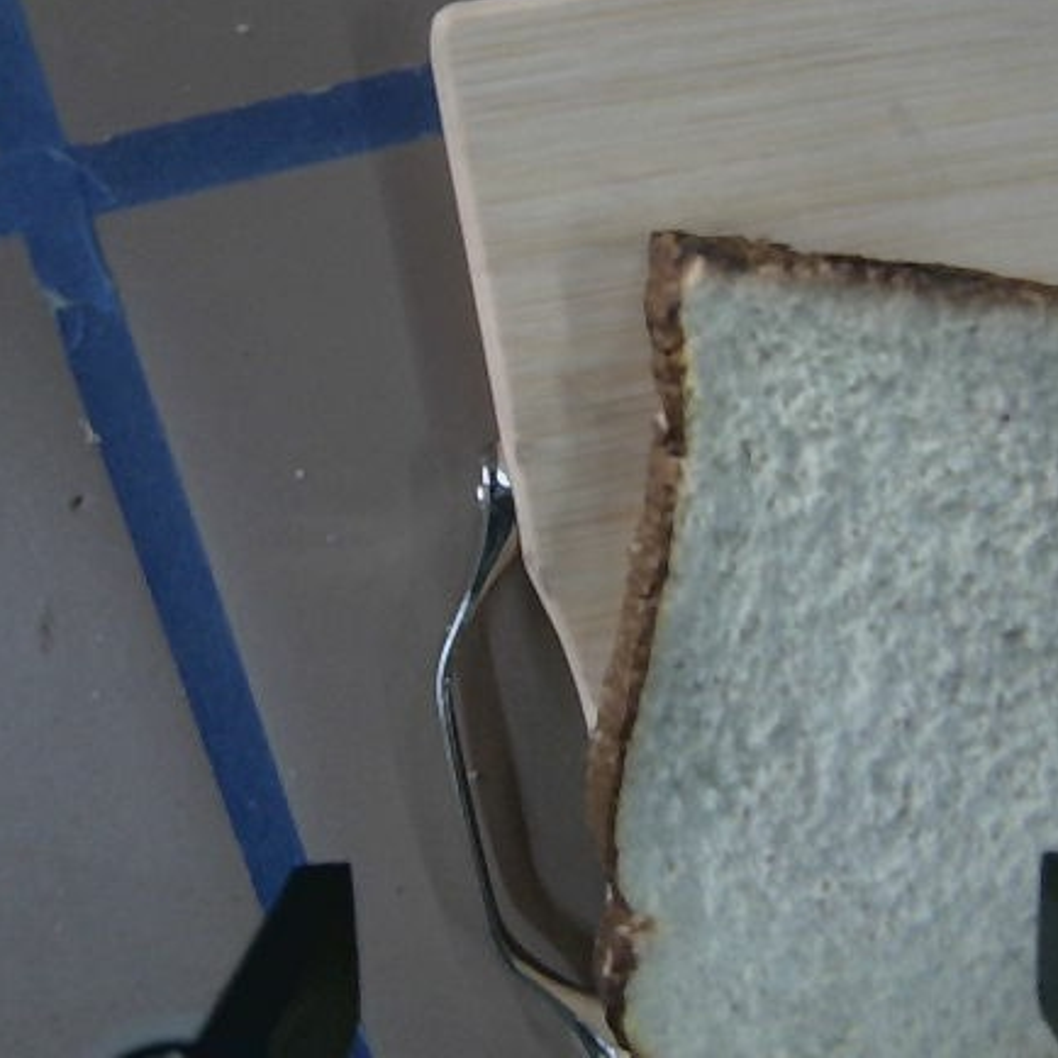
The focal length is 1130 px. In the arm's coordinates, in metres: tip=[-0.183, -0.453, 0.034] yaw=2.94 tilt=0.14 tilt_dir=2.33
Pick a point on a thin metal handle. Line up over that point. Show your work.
Thin metal handle: at (449, 691)
Where the gripper would land: (679, 857)
Offset right in the image: about -0.034 m
Offset up in the image: about 0.016 m
Image right, in the arm's axes = (cos(yaw), sin(yaw)) = (cos(2.94), sin(2.94)) = (-0.980, 0.200)
Image up, in the arm's axes = (-sin(yaw), cos(yaw)) = (-0.200, -0.980)
Move = offset right * image right + offset up * image up = -0.034 * (-0.980, 0.200) + 0.016 * (-0.200, -0.980) = (0.030, -0.022) m
New position = tip + move = (-0.183, -0.453) + (0.030, -0.022) = (-0.153, -0.475) m
Distance to move = sqrt(0.030^2 + (-0.022)^2) = 0.037 m
Lined up before the move (within 0.02 m)? 0.037 >= 0.02, so no
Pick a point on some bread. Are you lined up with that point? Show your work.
Bread: at (966, 669)
Where the gripper would land: (679, 857)
Offset right in the image: about 0.042 m
Offset up in the image: about 0.027 m
Image right, in the arm's axes = (cos(yaw), sin(yaw)) = (cos(2.94), sin(2.94)) = (-0.980, 0.200)
Image up, in the arm's axes = (-sin(yaw), cos(yaw)) = (-0.200, -0.980)
Move = offset right * image right + offset up * image up = 0.042 * (-0.980, 0.200) + 0.027 * (-0.200, -0.980) = (-0.047, -0.018) m
New position = tip + move = (-0.183, -0.453) + (-0.047, -0.018) = (-0.230, -0.471) m
Distance to move = sqrt((-0.047)^2 + (-0.018)^2) = 0.050 m
Lined up (within 0.02 m)? 0.050 >= 0.02, so no
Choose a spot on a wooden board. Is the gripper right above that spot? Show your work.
Wooden board: at (917, 132)
Where the gripper would land: (679, 857)
Offset right in the image: about 0.038 m
Offset up in the image: about 0.104 m
Image right, in the arm's axes = (cos(yaw), sin(yaw)) = (cos(2.94), sin(2.94)) = (-0.980, 0.200)
Image up, in the arm's axes = (-sin(yaw), cos(yaw)) = (-0.200, -0.980)
Move = offset right * image right + offset up * image up = 0.038 * (-0.980, 0.200) + 0.104 * (-0.200, -0.980) = (-0.058, -0.094) m
New position = tip + move = (-0.183, -0.453) + (-0.058, -0.094) = (-0.241, -0.547) m
Distance to move = sqrt((-0.058)^2 + (-0.094)^2) = 0.110 m
Lined up (within 0.02 m)? 0.110 >= 0.02, so no
